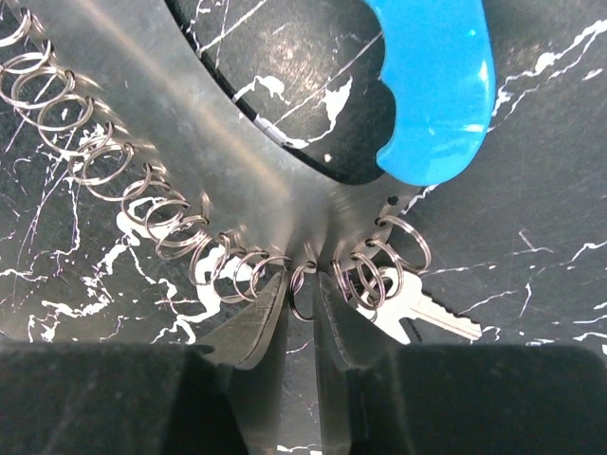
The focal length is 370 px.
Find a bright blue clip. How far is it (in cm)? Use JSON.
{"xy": [432, 84], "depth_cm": 9.4}
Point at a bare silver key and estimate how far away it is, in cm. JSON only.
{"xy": [429, 309], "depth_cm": 15.1}
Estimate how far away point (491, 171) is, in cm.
11.3
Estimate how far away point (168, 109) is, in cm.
12.6
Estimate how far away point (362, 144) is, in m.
0.12
